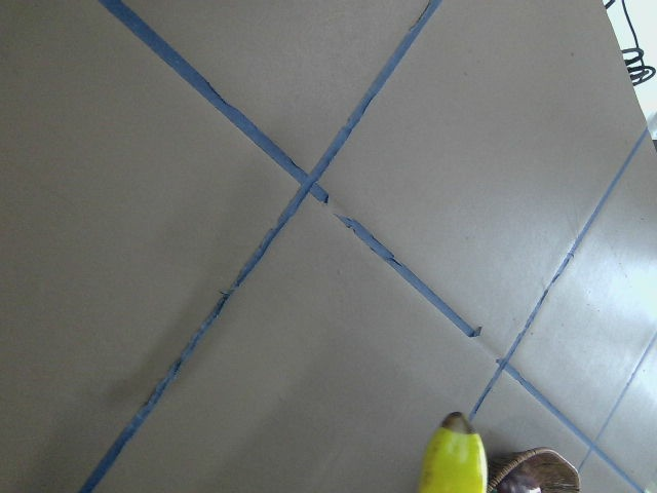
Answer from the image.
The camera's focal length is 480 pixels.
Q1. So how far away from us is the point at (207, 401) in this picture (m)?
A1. ~0.390 m

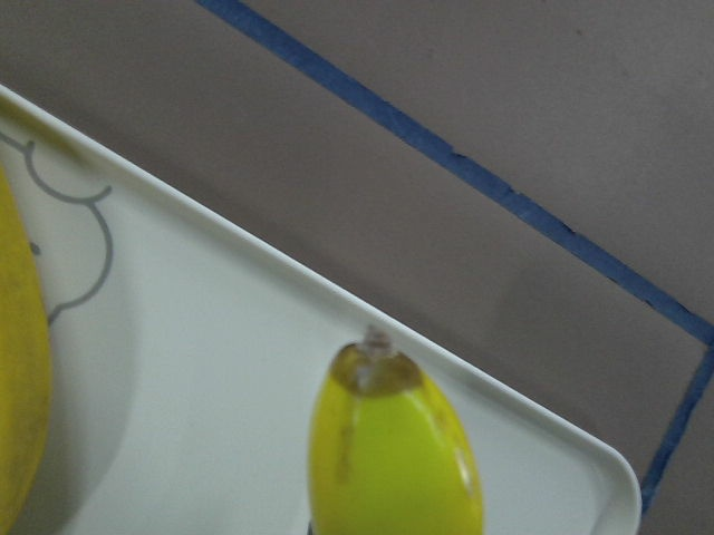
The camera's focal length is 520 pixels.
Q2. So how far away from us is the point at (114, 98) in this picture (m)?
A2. ~0.191 m

